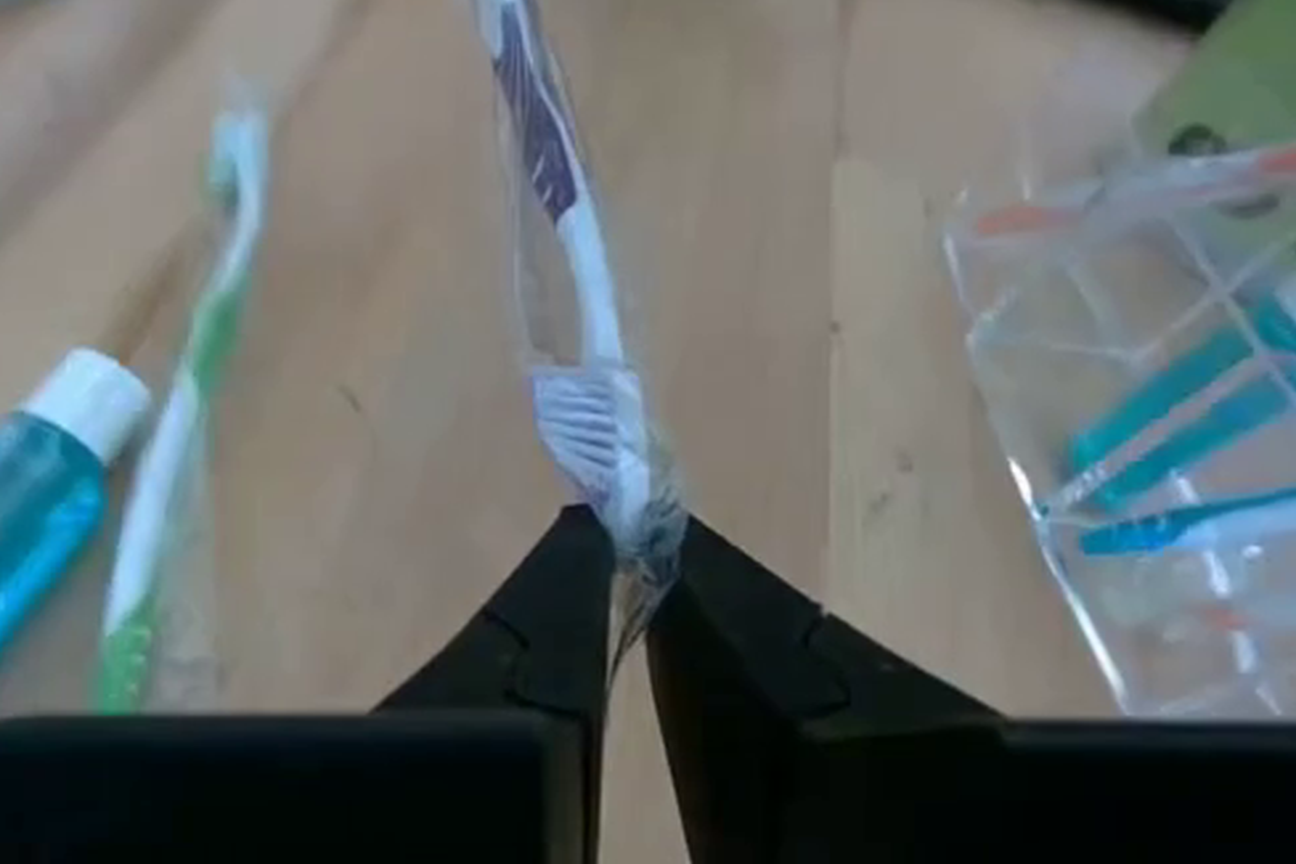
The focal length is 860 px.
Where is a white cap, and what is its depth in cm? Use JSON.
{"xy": [88, 398], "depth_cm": 18.9}
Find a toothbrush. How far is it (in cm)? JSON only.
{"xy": [242, 131], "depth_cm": 27.3}
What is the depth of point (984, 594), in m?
0.228
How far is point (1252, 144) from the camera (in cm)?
29.8
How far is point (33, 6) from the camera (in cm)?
29.1
